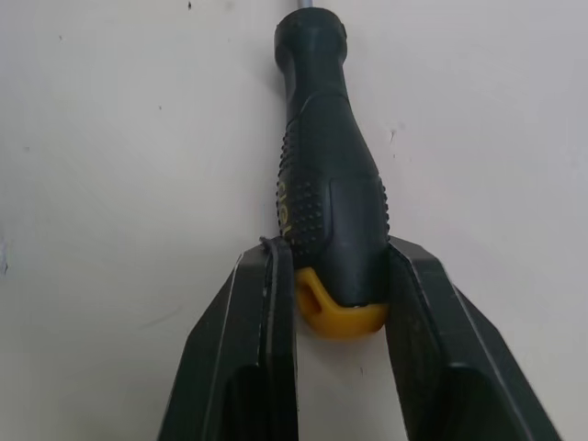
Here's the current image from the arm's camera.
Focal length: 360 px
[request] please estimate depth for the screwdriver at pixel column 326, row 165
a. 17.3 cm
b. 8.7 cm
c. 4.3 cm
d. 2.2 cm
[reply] b
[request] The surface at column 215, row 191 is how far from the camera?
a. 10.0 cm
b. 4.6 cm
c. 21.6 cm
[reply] a
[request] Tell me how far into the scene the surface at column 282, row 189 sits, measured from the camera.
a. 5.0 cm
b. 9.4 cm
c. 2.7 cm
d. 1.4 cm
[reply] b
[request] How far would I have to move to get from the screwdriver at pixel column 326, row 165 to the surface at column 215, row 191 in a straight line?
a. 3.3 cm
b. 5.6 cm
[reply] a
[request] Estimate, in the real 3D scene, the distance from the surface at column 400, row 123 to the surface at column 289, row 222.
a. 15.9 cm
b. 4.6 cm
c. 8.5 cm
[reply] b
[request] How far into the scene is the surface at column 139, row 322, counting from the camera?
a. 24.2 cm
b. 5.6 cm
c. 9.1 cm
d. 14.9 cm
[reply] c
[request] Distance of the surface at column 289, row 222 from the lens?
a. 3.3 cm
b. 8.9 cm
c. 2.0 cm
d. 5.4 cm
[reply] b
